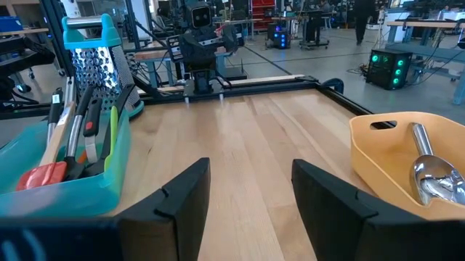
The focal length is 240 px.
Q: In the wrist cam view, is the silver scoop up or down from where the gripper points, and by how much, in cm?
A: down: 10.5 centimetres
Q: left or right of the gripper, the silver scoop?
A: right
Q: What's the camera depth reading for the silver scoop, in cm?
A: 28.6 centimetres
